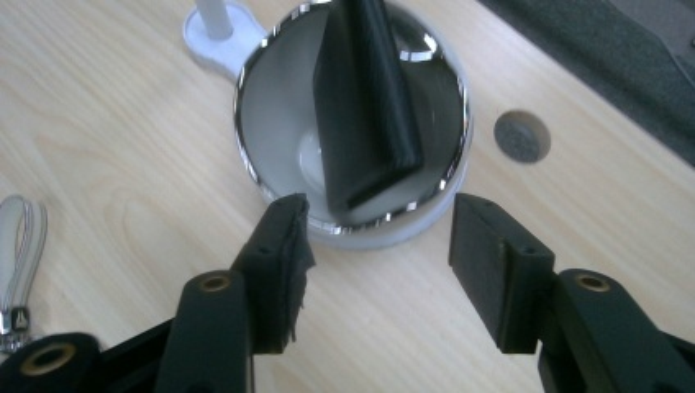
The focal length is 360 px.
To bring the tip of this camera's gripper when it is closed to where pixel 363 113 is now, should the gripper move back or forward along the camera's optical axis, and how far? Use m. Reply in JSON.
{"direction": "forward", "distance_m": 0.027}

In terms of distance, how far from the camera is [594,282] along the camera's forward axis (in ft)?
0.22

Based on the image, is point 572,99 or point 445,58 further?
point 572,99

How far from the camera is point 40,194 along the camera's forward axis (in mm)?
250

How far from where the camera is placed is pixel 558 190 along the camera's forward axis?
284mm

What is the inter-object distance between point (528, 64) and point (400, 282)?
222mm

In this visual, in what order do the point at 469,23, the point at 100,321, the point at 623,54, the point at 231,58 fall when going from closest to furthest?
the point at 100,321 → the point at 231,58 → the point at 469,23 → the point at 623,54

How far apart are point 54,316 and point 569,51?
125.3cm

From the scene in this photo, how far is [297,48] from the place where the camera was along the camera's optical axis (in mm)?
206

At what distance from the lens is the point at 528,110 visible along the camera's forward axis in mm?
300

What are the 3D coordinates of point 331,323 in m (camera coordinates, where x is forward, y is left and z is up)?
(0.243, 0.010, -0.086)

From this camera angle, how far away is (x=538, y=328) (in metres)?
0.07

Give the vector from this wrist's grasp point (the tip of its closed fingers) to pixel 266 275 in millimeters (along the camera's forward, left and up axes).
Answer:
(-42, 25, -7)

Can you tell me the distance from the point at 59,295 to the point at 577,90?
0.43m

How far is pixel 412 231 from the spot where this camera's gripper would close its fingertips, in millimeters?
148

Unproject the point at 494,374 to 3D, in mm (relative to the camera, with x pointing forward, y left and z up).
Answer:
(243, -102, -122)

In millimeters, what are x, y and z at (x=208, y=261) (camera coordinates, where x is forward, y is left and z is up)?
(245, 94, -44)

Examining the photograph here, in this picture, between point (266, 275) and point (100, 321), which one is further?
point (100, 321)

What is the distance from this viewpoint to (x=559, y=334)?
0.07 meters

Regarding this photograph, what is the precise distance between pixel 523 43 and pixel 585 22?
3.214 feet

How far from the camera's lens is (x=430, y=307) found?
25.1 cm

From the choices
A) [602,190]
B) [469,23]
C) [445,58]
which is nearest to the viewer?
[445,58]

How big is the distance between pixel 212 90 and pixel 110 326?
0.18m

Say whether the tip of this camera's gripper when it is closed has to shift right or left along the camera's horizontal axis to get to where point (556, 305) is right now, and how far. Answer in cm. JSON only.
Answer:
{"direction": "right", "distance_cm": 3.1}

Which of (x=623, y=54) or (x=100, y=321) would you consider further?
(x=623, y=54)

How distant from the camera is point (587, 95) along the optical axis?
1.012 feet

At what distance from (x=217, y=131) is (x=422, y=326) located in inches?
8.09
